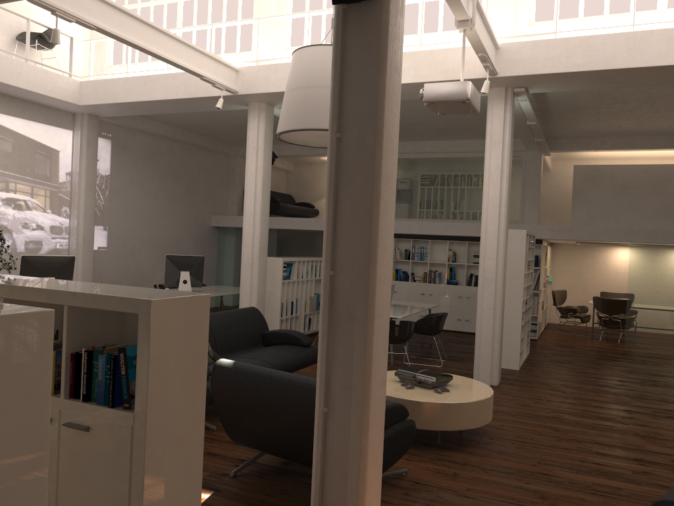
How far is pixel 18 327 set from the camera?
2.45 meters

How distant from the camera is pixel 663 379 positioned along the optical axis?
11.0 meters

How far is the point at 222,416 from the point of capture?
5.47 m

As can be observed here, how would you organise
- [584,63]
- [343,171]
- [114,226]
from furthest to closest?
[114,226]
[584,63]
[343,171]

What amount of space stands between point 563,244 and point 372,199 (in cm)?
1668

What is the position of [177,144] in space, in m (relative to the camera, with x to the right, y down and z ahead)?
(-4.66, -3.16, 17.03)

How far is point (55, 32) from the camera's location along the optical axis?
24.0 ft

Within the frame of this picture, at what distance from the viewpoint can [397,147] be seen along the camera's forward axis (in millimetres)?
4242

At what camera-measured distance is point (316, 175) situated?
22.6m

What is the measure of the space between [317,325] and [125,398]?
11134 mm

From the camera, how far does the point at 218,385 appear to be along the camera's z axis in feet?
17.6

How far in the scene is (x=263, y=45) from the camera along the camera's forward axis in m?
12.0

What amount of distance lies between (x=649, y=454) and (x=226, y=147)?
1501 centimetres

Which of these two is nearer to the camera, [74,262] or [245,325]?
[245,325]

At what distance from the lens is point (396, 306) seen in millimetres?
12966

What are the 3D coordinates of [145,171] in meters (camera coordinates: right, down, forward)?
(-5.20, -2.21, 15.88)

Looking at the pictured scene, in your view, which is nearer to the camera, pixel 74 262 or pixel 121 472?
pixel 121 472

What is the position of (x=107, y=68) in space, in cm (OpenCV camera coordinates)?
(-540, -433, 1373)

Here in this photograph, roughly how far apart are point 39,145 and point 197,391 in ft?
37.0

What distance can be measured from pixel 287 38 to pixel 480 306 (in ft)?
21.6

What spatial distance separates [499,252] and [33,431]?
8.34 meters

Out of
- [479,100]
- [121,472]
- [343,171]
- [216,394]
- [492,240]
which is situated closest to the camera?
[121,472]

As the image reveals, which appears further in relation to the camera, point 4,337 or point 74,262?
point 74,262
